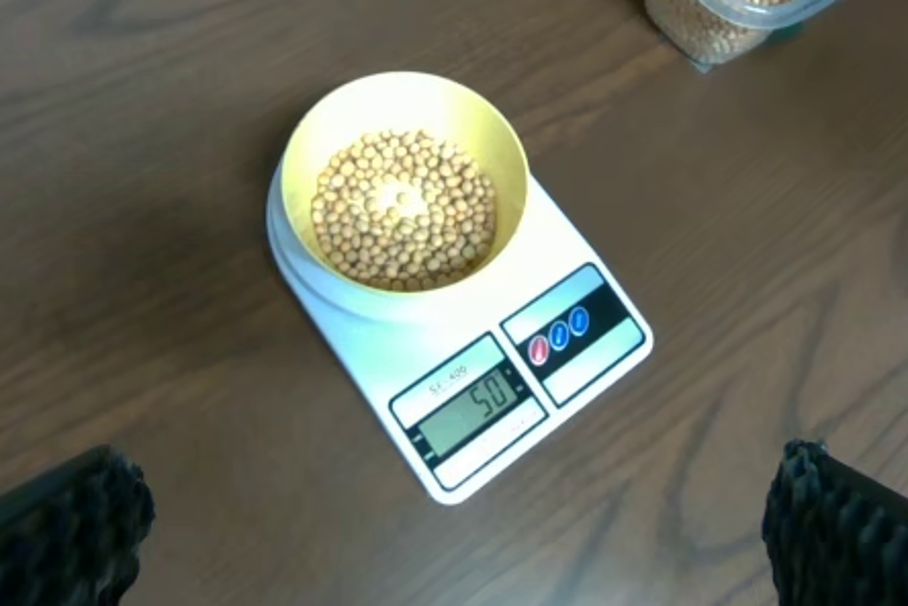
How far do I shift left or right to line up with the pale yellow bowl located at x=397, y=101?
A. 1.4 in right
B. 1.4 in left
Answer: B
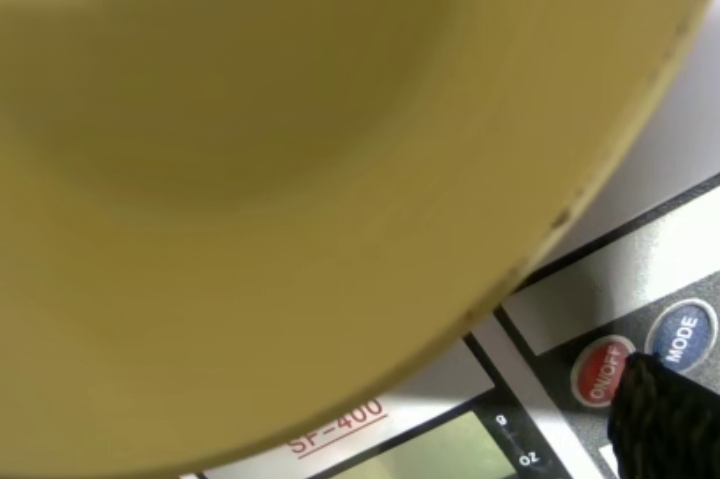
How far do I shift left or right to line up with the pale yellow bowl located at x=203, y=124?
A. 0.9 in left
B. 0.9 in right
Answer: A
